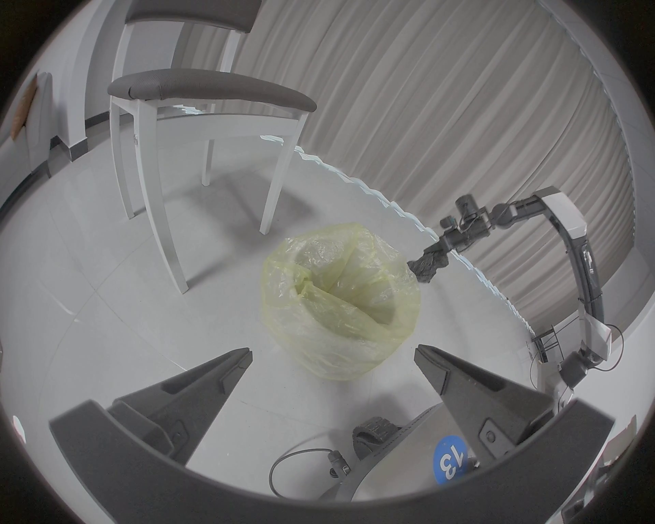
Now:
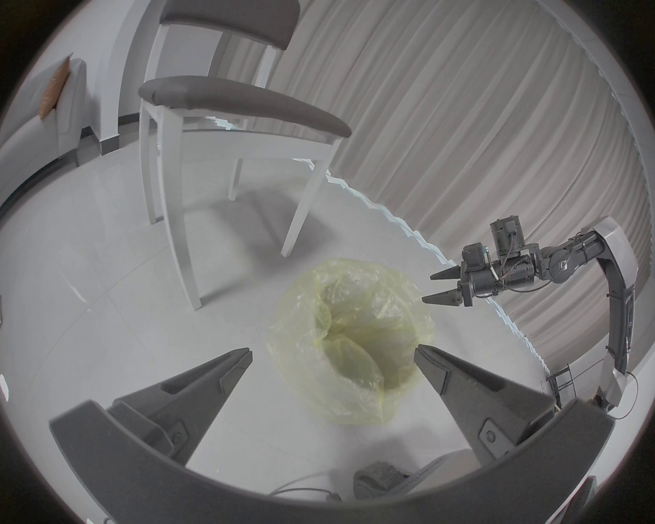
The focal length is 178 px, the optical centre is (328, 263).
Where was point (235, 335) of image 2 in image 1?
[224, 312]
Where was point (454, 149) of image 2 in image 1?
[426, 120]
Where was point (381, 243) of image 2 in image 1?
[358, 215]
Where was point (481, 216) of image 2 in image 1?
[456, 183]
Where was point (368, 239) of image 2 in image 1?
[345, 212]
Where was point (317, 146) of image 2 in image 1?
[286, 122]
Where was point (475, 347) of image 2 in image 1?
[456, 308]
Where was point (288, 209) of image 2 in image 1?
[263, 188]
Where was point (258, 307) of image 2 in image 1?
[243, 283]
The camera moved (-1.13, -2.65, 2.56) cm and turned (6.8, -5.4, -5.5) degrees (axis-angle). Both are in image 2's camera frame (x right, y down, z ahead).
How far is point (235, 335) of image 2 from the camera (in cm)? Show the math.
In image 1: (224, 312)
Lens distortion: too large to triangulate
Depth: about 38.5 cm
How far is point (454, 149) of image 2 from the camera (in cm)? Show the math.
In image 1: (426, 120)
Lens distortion: too large to triangulate
Depth: about 95.8 cm
